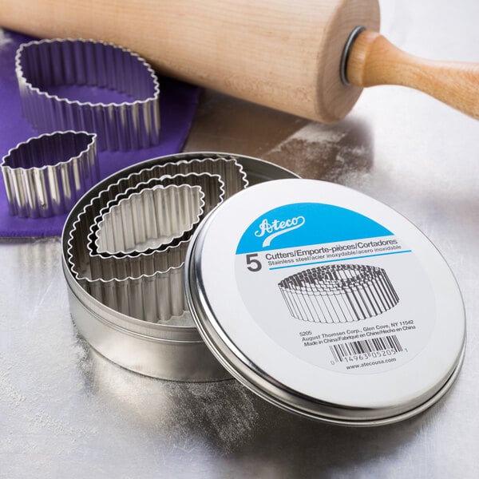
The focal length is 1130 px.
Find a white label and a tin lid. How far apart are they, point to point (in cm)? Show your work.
White label: pixel (334, 287), depth ≈ 44.3 cm
Tin lid: pixel (326, 302), depth ≈ 43.8 cm
Offset in the image plane ≈ 0.6 cm
Depth offset = 44.3 - 43.8 = 0.5 cm
Distance = √(offset in the image plane² + depth offset²) = √(0.6² + 0.5²) = 0.8 cm
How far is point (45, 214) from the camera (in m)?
0.533
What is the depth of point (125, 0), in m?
0.590
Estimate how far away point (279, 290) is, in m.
0.439
